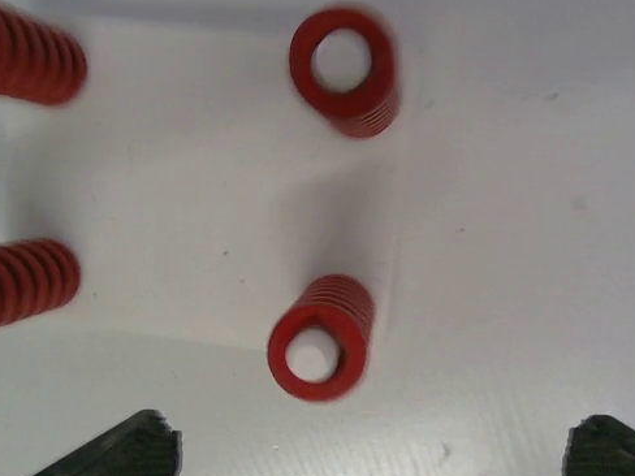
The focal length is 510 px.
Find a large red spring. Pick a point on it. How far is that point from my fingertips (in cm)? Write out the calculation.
Where the fingertips would meet: at (366, 441), depth ≈ 9.6 cm
Large red spring: at (1, 284), depth ≈ 16.7 cm
Forward = object depth - fingertip depth = 16.7 - 9.6 = 7.1 cm
Right of the fingertips ≈ -12.0 cm
Down from the fingertips ≈ -2.7 cm
Distance = √(forward² + right² + down²) = √(7.1² + (-12.0)² + (-2.7)²) = 14.2 cm
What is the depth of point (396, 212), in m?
0.202
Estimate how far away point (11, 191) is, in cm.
21.4
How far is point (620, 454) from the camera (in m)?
0.076
